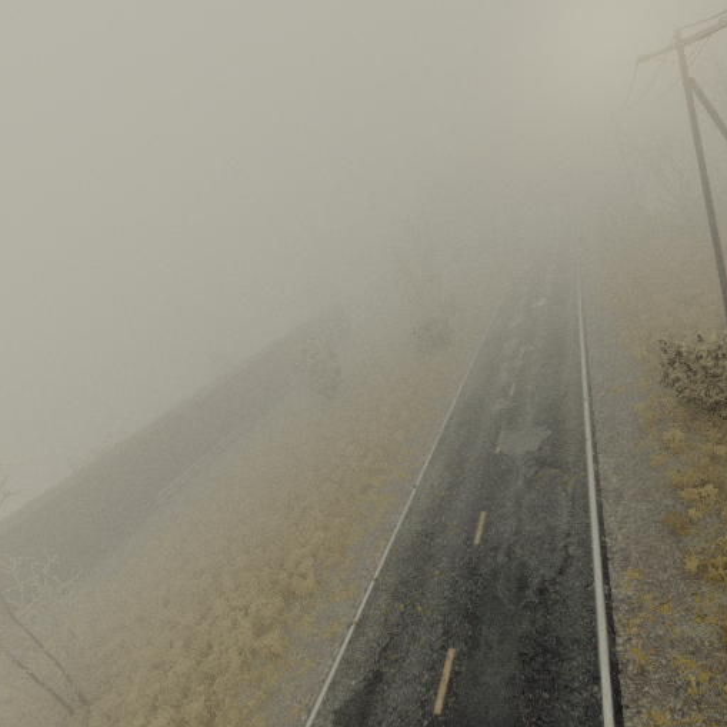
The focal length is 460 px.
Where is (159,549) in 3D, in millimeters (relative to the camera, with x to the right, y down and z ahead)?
(-11480, 10528, 27342)

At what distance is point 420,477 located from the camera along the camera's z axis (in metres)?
20.3

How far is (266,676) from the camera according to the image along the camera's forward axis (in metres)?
14.0

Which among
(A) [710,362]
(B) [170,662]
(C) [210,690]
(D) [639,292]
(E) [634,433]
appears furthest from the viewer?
(D) [639,292]

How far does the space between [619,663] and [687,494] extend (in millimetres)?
5310

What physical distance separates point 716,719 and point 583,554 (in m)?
4.51

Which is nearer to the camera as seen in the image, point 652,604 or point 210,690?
point 652,604

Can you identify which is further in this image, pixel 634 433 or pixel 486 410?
pixel 486 410

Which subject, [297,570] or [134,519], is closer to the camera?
[297,570]

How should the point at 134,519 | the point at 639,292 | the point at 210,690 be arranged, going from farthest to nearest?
the point at 134,519
the point at 639,292
the point at 210,690

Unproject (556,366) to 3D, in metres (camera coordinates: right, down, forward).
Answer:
(10.39, 0.14, 23.72)

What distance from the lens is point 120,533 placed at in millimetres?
28962

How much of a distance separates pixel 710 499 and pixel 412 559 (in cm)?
910

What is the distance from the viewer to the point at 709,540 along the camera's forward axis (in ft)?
36.1

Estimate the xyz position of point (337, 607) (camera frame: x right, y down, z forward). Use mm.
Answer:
(-785, 8127, 15594)

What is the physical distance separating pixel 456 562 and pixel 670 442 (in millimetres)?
8061

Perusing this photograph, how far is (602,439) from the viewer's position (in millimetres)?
16648

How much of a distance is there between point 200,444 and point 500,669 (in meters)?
29.1

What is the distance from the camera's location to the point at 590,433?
17.1 meters
